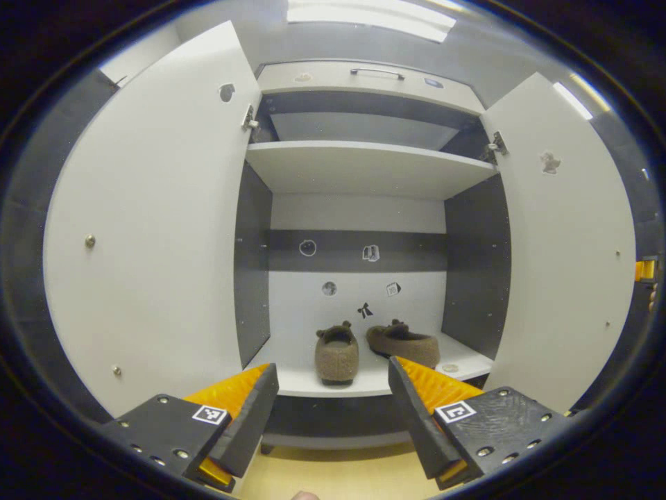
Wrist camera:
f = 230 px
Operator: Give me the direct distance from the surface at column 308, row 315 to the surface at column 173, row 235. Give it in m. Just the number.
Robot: 0.470
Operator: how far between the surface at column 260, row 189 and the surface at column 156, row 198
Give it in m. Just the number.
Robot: 0.346
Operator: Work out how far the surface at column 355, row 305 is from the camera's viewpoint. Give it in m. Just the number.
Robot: 0.588
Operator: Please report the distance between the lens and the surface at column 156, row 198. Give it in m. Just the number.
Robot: 0.147
